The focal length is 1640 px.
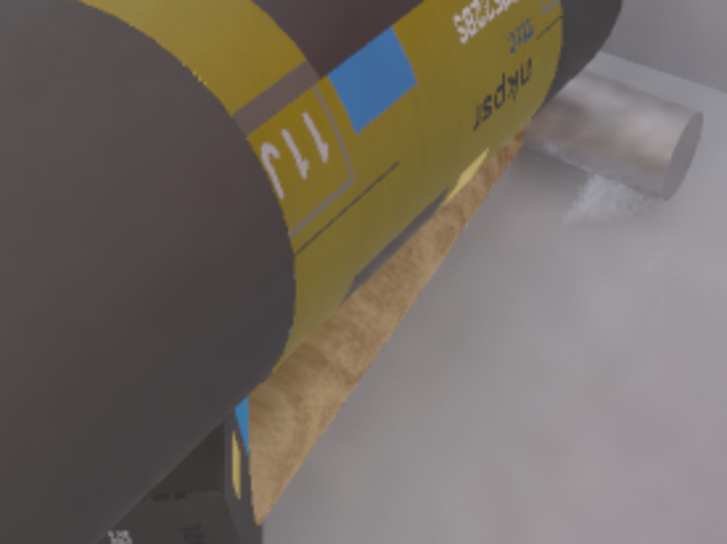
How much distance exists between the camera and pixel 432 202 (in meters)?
0.341

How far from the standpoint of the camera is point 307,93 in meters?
0.295

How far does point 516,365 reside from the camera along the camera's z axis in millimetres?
430

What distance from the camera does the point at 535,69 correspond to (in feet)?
1.200

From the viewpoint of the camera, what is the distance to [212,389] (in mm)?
277

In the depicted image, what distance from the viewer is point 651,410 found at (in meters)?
0.419

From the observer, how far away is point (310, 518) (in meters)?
0.409

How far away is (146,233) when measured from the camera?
25.9 cm
